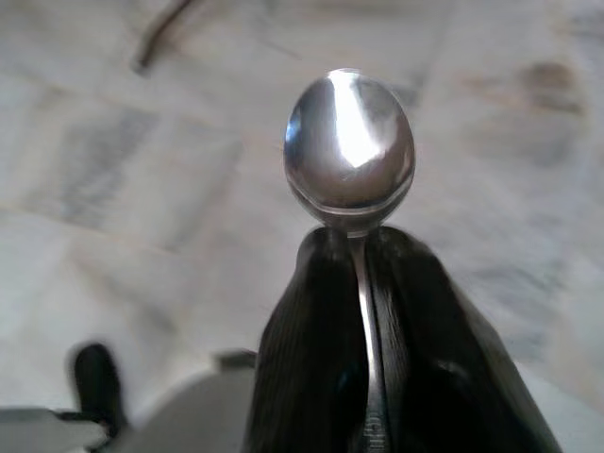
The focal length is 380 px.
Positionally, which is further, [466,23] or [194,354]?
[466,23]

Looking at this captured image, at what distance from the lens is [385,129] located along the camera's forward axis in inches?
3.80

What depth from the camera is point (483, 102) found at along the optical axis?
0.778 meters

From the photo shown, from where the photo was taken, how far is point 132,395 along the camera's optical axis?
63.9cm

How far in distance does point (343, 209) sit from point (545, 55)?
92.4 cm

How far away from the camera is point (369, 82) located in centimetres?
10.0

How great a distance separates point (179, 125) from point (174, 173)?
0.346 feet

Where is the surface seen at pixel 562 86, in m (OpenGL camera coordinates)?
(0.547, 0.277, -0.778)

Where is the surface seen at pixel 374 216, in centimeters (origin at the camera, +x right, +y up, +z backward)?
(1.8, 0.1, -9.3)

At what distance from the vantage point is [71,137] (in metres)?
0.788

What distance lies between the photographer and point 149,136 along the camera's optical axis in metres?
0.774

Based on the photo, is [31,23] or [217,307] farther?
[31,23]

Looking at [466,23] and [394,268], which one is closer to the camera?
[394,268]

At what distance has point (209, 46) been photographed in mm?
803

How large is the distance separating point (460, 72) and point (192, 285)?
2.263ft

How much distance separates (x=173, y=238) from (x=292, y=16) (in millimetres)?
532

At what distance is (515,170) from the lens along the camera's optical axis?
2.484 ft

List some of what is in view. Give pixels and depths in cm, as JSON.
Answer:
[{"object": "spoon", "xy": [349, 146], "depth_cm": 9.5}]
